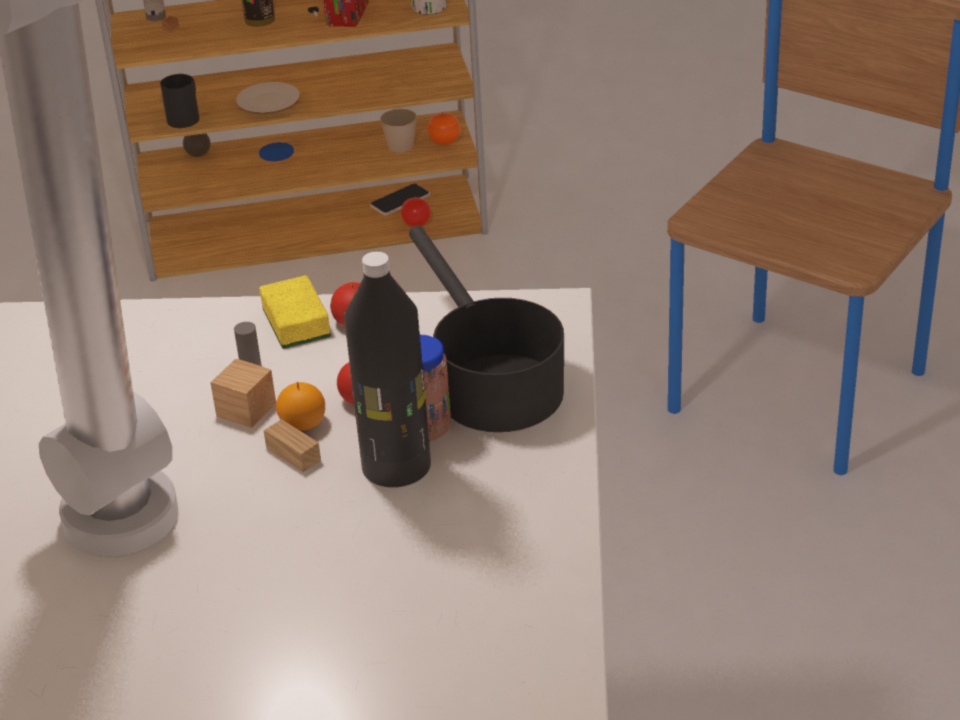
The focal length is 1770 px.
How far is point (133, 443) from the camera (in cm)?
207.5
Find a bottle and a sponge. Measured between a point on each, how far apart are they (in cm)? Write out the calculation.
Bottle: at (387, 378), depth ≈ 209.6 cm
Sponge: at (295, 312), depth ≈ 244.6 cm
Offset across the image ≈ 17.0 cm
Depth offset = 244.6 - 209.6 = 35.0 cm
Distance = sqrt(offset across the image^2 + depth offset^2) = sqrt(17.0^2 + 35.0^2) = 38.9 cm
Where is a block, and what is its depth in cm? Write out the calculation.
Position in the image: (292, 445)
Edges: (266, 428), (317, 461)
Span in pixels = sqrt((317 - 266)^2 + (461 - 428)^2) = 61 px
Real span ≈ 8.1 cm
Distance from the camera = focal length * real span / span in pixels = 1770 * 8.1 / 61 = 235.0 cm
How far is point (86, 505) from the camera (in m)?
2.077
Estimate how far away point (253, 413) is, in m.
2.300
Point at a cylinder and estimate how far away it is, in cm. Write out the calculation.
Position in the image: (247, 342)
Edges: (243, 322), (250, 362)
Span in pixels = sqrt((250 - 243)^2 + (362 - 322)^2) = 41 px
Real span ≈ 5.5 cm
Distance from the camera = focal length * real span / span in pixels = 1770 * 5.5 / 41 = 237.4 cm
